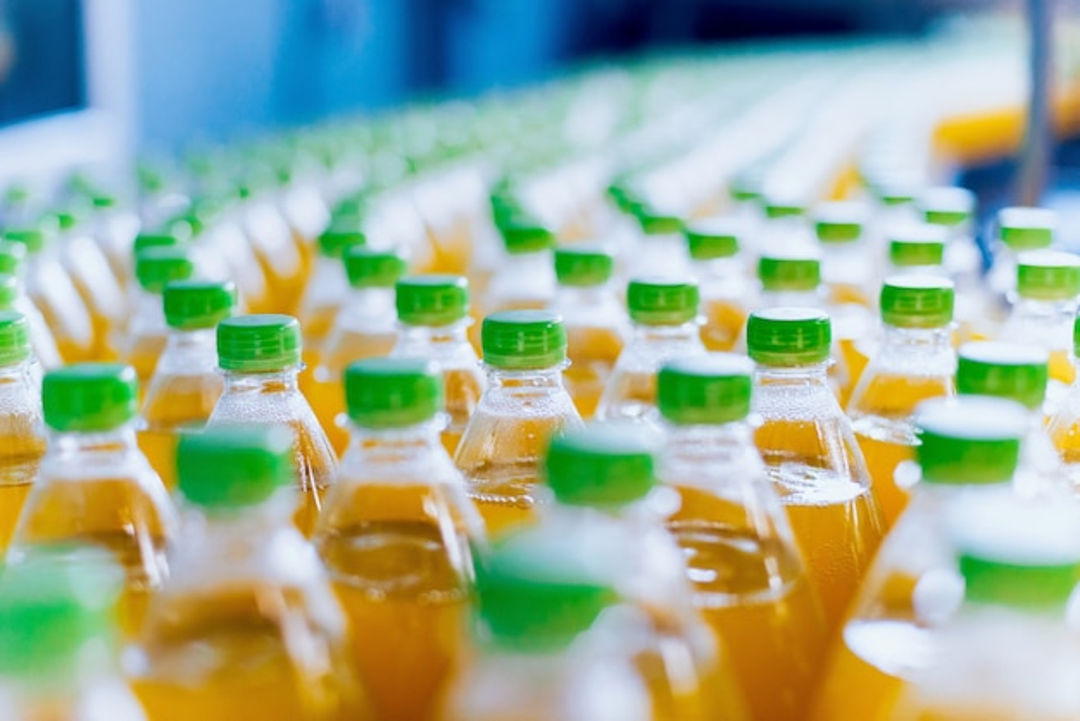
Could you tell me the width of the green bottle cap at x=539, y=589 in inches? Digits only.
1.2
what is distance of the green bottle cap at x=539, y=589 to the camera
Measure in inches. Digits only.
19.5
What's the camera's distance to the plastic bottle at x=813, y=452 in inches? Digits only.
28.6
